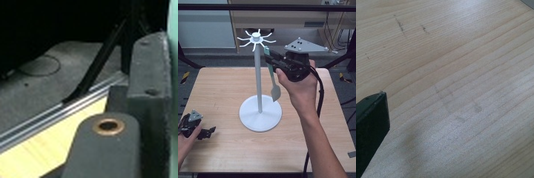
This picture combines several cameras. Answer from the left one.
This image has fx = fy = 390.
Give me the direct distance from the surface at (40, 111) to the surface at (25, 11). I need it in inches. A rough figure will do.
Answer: Approx. 17 in.
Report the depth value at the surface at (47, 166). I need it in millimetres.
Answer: Approx. 616 mm.
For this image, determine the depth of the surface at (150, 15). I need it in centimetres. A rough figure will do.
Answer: Approx. 172 cm.
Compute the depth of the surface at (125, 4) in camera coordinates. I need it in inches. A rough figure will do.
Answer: Approx. 64 in.
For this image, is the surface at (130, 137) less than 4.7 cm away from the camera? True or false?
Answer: False.
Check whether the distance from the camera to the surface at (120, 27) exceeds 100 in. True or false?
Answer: False.
